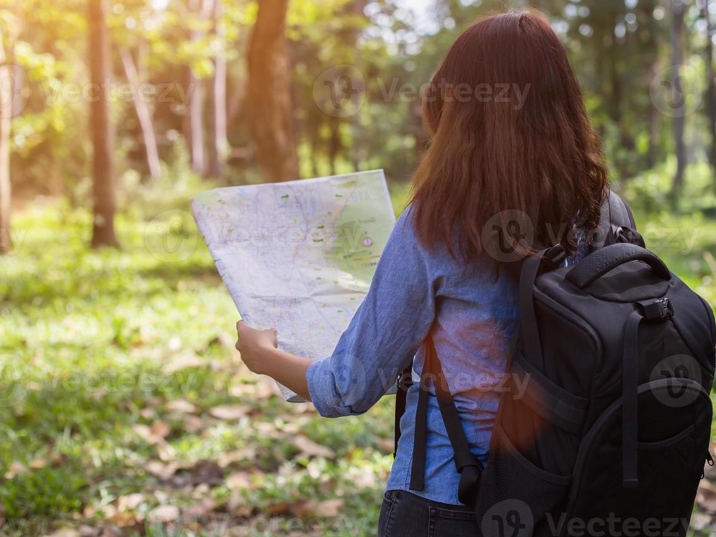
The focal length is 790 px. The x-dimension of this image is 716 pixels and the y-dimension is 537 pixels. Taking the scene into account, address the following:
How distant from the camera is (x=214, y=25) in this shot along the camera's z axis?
1895cm

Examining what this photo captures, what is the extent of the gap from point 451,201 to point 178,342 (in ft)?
17.7

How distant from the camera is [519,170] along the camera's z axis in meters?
1.43

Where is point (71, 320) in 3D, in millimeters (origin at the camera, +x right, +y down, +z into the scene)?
(-2621, 471, 7295)

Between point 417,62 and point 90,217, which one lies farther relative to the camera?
point 417,62

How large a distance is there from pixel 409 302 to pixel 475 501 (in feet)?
1.30

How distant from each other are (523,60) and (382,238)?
0.70 meters

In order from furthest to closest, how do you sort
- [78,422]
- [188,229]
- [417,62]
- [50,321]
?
[417,62] > [188,229] > [50,321] > [78,422]

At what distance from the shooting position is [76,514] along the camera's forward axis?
3.67 meters

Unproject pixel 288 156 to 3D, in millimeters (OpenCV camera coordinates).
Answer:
(-863, -1409, 9870)

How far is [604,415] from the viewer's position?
133cm

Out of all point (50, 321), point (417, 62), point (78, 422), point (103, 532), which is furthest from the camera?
point (417, 62)

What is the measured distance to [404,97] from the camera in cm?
2207

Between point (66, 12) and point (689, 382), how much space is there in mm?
15046

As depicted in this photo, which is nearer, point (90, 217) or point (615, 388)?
point (615, 388)

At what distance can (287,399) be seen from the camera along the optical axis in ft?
5.94

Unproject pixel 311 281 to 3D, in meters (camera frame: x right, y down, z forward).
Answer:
(-0.11, 0.03, 1.92)

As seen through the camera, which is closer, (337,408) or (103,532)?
(337,408)

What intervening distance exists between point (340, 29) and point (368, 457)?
17392 millimetres

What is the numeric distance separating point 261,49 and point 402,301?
28.1 ft

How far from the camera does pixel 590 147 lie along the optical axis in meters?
1.55

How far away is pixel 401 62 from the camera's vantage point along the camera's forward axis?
23.0 m

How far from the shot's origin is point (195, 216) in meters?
1.86
